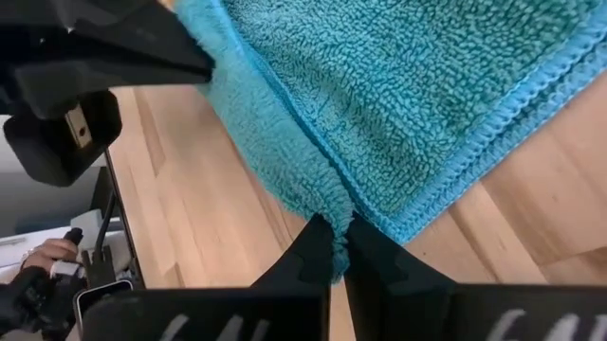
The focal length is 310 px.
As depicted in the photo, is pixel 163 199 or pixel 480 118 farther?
pixel 163 199

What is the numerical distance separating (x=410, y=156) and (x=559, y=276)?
1.90 inches

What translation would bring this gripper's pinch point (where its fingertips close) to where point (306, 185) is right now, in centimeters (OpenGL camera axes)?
(-1.0, 1.3, -0.7)

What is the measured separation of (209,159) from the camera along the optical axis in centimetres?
19.2

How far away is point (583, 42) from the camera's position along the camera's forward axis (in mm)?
69

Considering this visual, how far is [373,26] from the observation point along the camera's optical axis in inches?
4.14

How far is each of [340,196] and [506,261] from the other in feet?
0.17

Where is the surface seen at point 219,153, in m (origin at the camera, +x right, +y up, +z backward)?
(-0.051, 0.011, -0.183)

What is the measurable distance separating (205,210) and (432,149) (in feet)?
0.50

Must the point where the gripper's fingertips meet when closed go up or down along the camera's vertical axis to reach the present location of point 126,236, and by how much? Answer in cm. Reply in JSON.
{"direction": "down", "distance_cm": 5.1}

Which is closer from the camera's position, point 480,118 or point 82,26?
point 480,118

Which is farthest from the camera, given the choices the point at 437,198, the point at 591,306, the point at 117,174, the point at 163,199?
the point at 117,174

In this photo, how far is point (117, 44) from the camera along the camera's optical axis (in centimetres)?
12.3

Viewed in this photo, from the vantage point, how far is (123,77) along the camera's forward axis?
133 mm

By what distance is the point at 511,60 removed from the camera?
79 millimetres

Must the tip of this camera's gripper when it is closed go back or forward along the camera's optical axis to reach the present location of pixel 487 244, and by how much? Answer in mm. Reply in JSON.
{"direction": "back", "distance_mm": 24}

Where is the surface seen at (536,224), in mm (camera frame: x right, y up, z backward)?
(58, -13, -77)

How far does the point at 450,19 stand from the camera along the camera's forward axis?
88 millimetres

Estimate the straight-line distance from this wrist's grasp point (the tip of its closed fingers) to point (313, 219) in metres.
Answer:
0.02

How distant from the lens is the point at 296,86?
13.0cm

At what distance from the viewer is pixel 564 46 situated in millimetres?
72

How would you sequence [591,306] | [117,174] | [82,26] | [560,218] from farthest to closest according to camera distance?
1. [117,174]
2. [82,26]
3. [560,218]
4. [591,306]

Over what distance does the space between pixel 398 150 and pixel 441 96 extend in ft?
0.07

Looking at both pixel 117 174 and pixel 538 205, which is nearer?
pixel 538 205

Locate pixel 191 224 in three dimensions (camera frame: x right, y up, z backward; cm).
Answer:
(-8.1, -3.7, -21.7)

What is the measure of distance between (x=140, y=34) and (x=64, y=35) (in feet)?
0.09

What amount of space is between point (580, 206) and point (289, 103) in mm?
99
